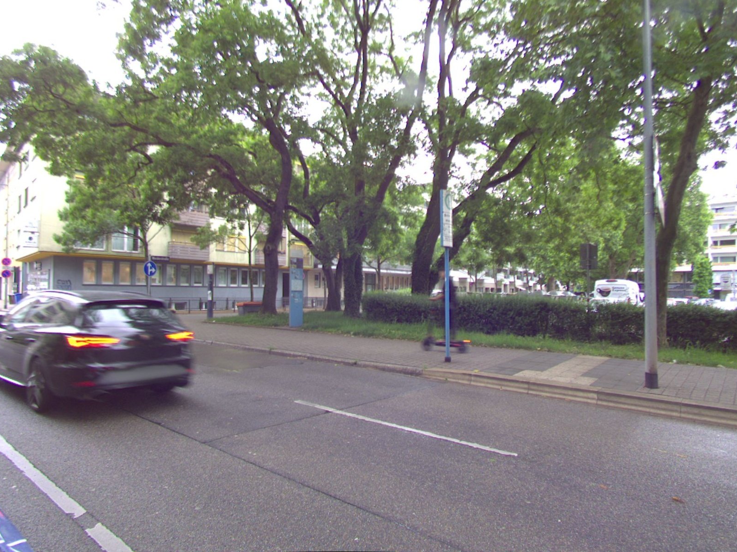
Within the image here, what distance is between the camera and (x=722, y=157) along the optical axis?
660 inches

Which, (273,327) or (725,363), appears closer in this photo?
(725,363)

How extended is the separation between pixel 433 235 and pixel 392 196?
4.02 metres

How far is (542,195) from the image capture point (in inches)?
995

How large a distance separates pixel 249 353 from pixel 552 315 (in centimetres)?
891

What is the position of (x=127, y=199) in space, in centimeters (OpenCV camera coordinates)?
(-1376, -425, 2546)

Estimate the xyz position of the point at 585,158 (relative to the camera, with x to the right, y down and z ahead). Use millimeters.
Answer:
(4514, -2395, 9875)

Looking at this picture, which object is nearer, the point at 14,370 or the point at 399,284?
the point at 14,370

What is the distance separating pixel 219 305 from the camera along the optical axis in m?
41.9

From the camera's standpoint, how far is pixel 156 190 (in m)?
24.4

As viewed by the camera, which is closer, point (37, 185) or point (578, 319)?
point (578, 319)

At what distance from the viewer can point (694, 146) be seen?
36.8 ft

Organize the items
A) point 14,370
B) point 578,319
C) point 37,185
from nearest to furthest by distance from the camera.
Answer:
point 14,370 < point 578,319 < point 37,185

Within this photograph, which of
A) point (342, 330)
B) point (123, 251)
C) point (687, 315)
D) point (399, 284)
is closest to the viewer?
point (687, 315)

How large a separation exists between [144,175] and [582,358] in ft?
81.5

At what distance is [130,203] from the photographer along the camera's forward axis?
23.3m

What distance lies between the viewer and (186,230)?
38.1m

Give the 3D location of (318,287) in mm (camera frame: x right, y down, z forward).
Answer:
(-5796, 1266, 53123)

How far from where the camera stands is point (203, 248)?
33.2 meters

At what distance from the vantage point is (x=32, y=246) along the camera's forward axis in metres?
29.1

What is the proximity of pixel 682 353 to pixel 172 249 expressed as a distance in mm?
34878

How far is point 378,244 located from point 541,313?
11702mm

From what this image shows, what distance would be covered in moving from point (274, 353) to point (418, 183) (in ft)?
38.3
